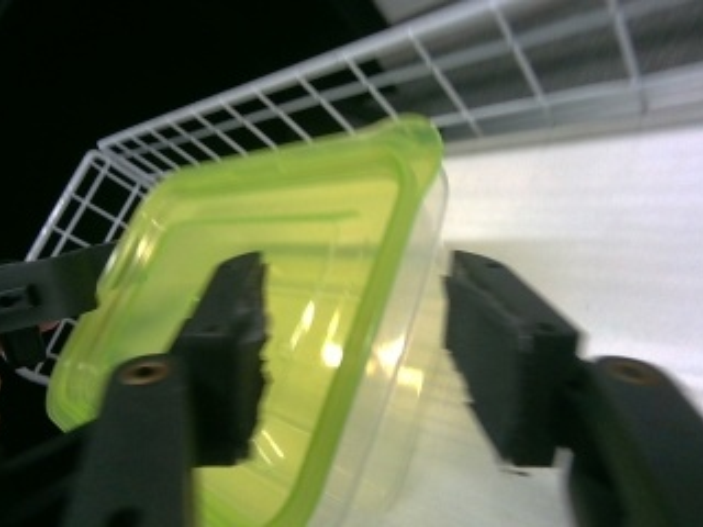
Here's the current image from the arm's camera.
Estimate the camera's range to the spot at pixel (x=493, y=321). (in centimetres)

7.8 centimetres

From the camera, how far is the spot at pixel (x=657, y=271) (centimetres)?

12.5 centimetres

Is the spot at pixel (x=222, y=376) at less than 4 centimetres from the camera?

No

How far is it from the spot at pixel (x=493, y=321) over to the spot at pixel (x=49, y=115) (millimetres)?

1155 millimetres

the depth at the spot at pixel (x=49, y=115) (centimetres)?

96.3 centimetres

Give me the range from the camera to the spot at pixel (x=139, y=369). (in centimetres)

6.9 centimetres

